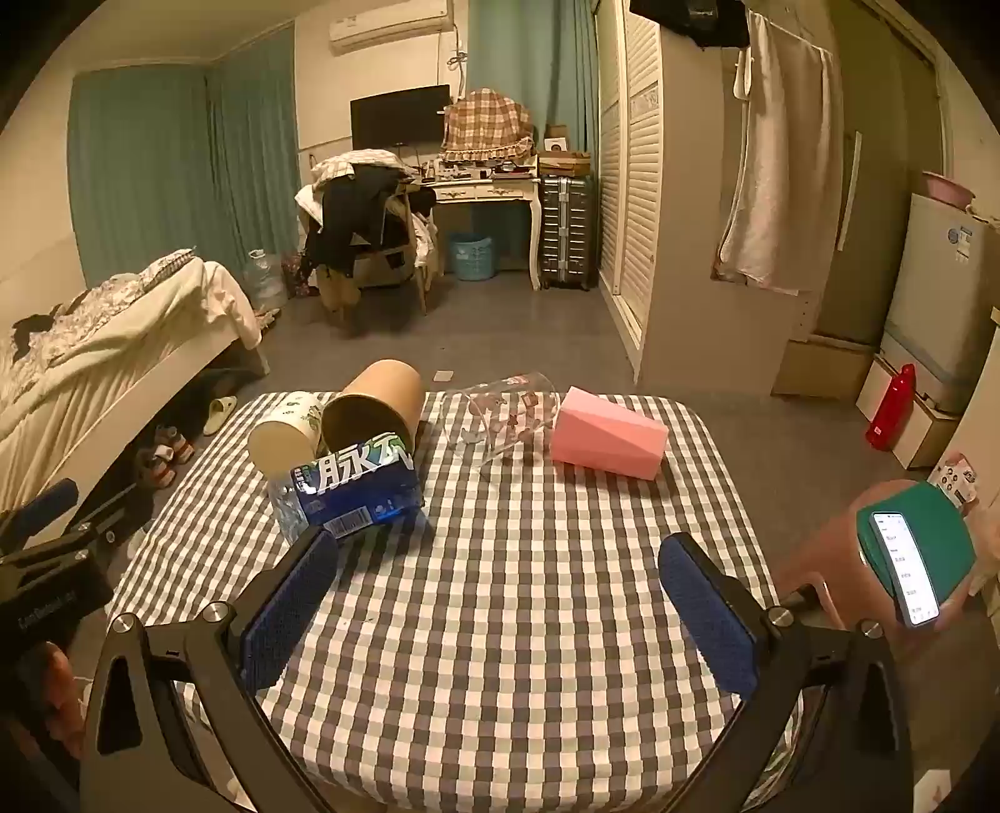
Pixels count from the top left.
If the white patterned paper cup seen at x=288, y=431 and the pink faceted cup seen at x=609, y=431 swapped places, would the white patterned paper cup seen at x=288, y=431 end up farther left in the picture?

no

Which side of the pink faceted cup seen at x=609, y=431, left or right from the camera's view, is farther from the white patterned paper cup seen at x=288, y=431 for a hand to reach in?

right

